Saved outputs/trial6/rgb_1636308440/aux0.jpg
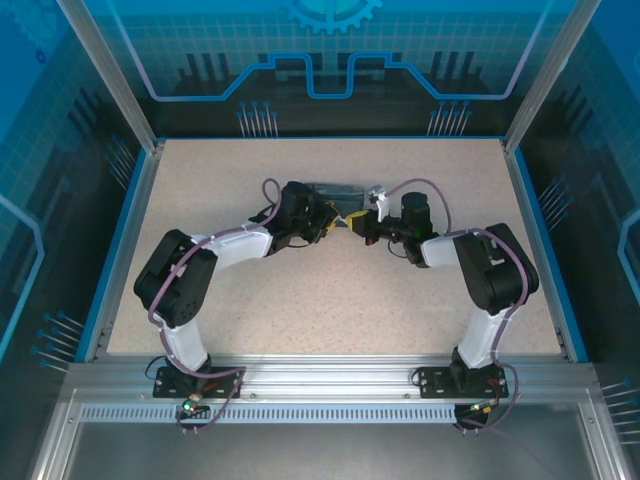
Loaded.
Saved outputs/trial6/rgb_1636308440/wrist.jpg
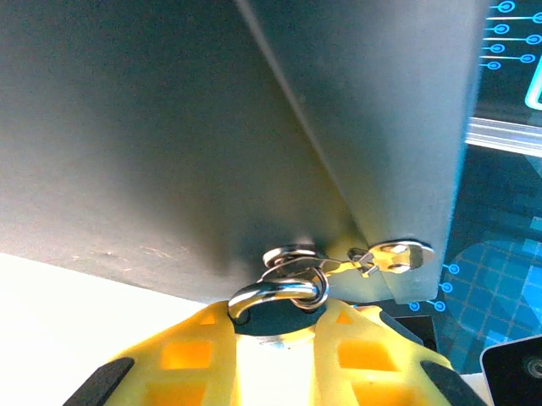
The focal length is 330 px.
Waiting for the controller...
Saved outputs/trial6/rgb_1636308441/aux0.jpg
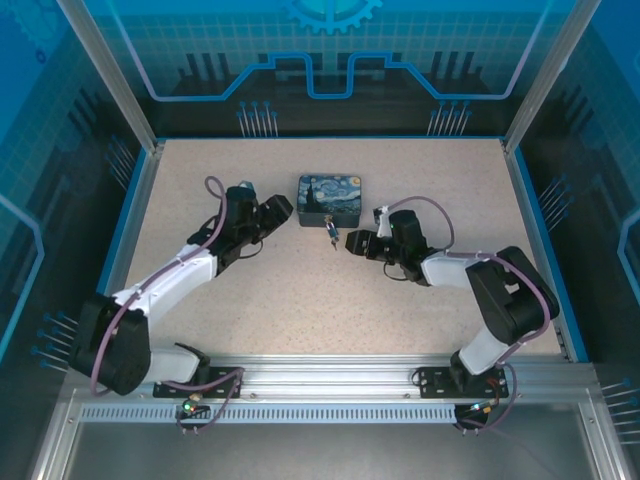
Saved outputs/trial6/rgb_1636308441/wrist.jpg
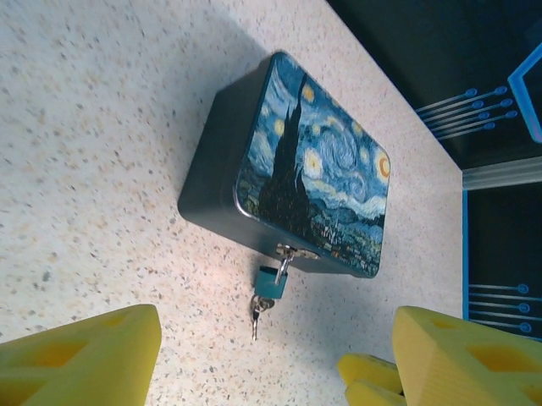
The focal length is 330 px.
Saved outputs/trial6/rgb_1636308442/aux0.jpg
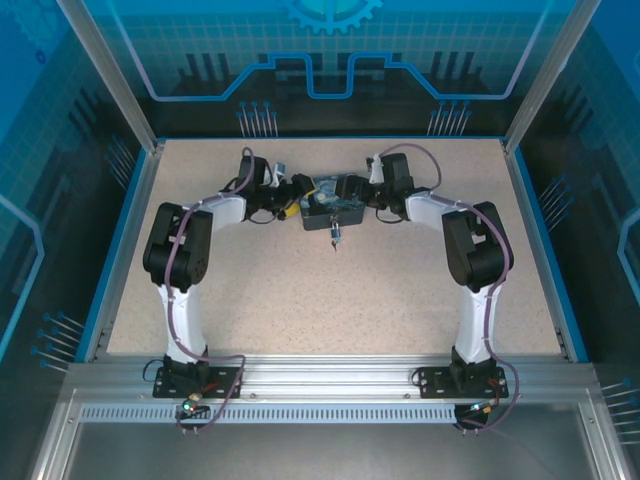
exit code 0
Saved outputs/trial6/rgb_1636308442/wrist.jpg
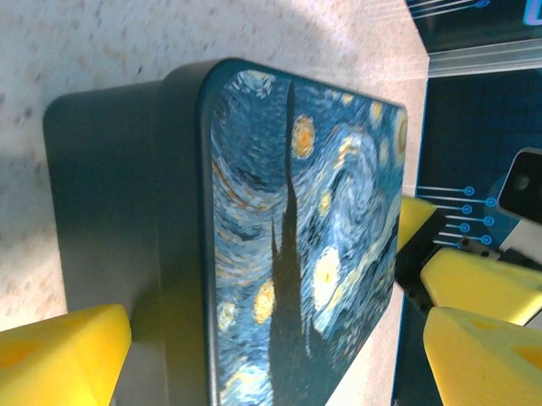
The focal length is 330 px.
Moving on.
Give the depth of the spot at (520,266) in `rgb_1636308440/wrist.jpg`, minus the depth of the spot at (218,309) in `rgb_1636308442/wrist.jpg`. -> 49.2 centimetres
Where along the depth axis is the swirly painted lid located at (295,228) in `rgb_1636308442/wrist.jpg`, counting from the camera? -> 9.8 centimetres
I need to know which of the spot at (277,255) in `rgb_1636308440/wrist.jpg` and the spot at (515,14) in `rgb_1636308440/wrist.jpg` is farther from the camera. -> the spot at (515,14) in `rgb_1636308440/wrist.jpg`
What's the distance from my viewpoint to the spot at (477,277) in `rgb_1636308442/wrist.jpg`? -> 12.8 centimetres
